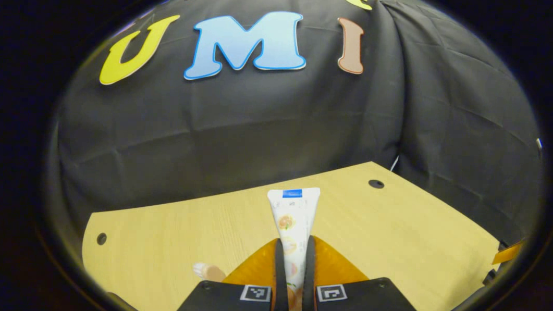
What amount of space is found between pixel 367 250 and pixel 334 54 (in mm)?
781

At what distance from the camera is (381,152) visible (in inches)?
30.61

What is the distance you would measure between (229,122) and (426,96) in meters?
0.927

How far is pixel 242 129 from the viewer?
1.810 ft

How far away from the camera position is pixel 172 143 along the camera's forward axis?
473 mm

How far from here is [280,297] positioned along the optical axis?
0.053 meters

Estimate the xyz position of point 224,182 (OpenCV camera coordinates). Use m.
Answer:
(-0.187, 0.104, 0.572)

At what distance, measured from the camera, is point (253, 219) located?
14.65 inches

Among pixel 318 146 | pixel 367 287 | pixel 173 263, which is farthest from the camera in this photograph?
pixel 318 146

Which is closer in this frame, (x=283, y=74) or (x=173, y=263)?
(x=173, y=263)

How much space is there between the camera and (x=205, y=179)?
542 mm

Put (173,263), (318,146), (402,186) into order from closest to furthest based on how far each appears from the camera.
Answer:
(173,263), (402,186), (318,146)

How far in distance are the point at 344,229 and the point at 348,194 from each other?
6.20 inches

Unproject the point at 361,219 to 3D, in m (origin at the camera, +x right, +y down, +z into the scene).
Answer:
(0.204, 0.174, 0.337)

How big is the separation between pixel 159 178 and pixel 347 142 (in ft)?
2.596

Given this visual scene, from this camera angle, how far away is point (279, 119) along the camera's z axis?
1.905 feet

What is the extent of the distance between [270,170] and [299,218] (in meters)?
0.502

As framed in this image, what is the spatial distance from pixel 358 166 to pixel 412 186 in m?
0.240

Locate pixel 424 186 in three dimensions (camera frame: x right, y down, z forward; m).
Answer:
(0.749, 0.157, 0.586)

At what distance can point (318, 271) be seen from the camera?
7.7 cm

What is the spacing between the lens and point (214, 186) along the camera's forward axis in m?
0.561

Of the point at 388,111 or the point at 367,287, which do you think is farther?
the point at 388,111

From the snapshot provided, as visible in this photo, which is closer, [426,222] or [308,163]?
[426,222]
